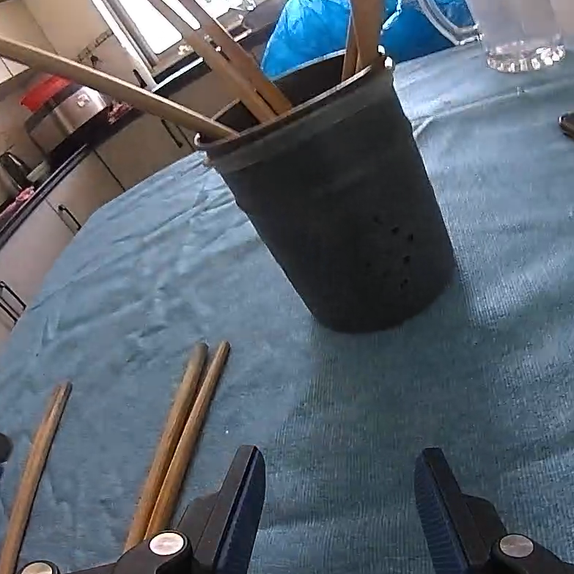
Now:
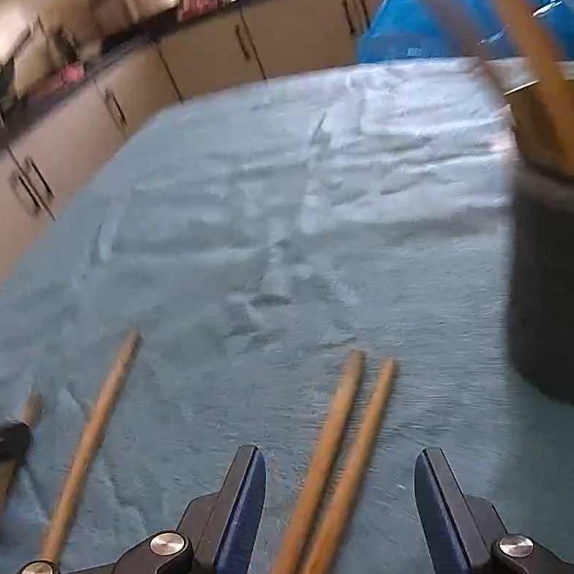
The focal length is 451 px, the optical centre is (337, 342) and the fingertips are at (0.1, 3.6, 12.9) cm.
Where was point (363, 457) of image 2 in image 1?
[201, 417]
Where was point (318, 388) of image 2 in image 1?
[178, 380]
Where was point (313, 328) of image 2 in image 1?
[180, 340]
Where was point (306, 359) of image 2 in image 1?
[172, 363]
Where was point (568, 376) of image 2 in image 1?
[358, 311]
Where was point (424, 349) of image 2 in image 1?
[252, 328]
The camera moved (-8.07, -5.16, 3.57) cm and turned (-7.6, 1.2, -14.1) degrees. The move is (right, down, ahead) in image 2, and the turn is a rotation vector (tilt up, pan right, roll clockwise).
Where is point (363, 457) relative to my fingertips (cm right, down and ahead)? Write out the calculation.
Same point in image 1: (201, 417)
Lens distortion: small
Without the rotation = (201, 417) rotated by (7.6, -1.2, 14.1) degrees = (185, 321)
Shift in x = 185 − 363 = -178 px
Pixels from centre = 185 − 337 = -152 px
Depth = (focal length × move right − pixels from centre × move ahead) / shift = (451 × (-8.07) − (-152) × 3.57) / (-178) = (-3639.57 − (-542.64)) / (-178) = -3096.93 / (-178) = 17.4 cm
Right of the camera = (x − centre x) × depth / focal length = (363 − 337) × 17.4 / 451 = 1.0 cm
Down from the camera = (y − centre y) × depth / focal length = (457 − 342) × 17.4 / 451 = 4.4 cm
Offset = (right, down, depth) − fingertips = (1.0, 4.4, 17.4) − (0.1, 3.6, 12.9) = (0.9, 0.8, 4.5) cm
Between the fingers? no
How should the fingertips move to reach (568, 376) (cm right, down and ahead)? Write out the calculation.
Same point in image 1: (358, 311)
Lens distortion: too large to triangulate
Depth by eye ≈ 14.8 cm
Right of the camera ≈ 8.4 cm
Down from the camera ≈ 1.2 cm
Offset = (right, down, depth) − fingertips = (8.4, 1.2, 14.8) − (0.1, 3.6, 12.9) = (8.3, -2.4, 1.9) cm
Between the fingers? no
